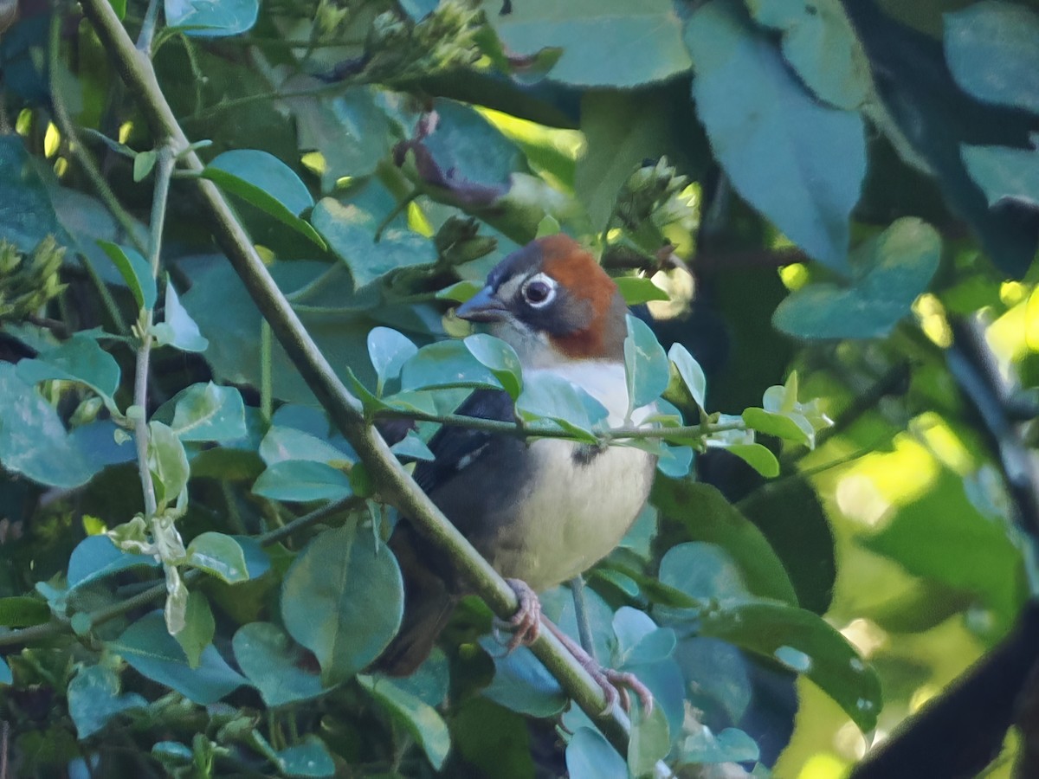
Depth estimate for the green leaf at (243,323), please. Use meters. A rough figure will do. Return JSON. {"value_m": 0.55}
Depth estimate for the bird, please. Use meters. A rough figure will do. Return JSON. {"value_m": 0.60}
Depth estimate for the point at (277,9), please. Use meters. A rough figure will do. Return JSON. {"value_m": 0.57}
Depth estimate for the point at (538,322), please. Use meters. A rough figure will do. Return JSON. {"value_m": 0.64}
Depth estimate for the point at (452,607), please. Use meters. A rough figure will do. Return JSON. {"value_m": 0.58}
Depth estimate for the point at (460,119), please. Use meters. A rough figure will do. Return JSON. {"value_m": 0.59}
